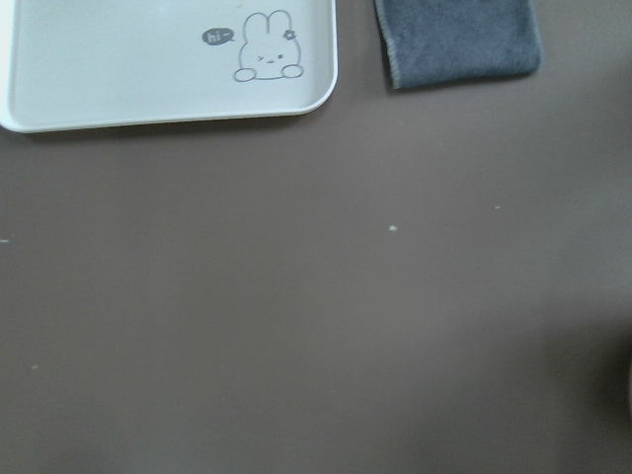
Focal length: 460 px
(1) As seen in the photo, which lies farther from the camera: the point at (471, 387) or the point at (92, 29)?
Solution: The point at (92, 29) is the more distant one.
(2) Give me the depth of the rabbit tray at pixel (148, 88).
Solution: Around 40.1 centimetres.
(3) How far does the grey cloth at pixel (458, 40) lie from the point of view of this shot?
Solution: About 37.2 centimetres from the camera.
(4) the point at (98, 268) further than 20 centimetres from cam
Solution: yes
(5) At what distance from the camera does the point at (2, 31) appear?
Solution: 41.6 centimetres.
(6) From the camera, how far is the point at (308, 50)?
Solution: About 39.2 centimetres from the camera.
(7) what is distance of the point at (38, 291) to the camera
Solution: About 38.6 centimetres.
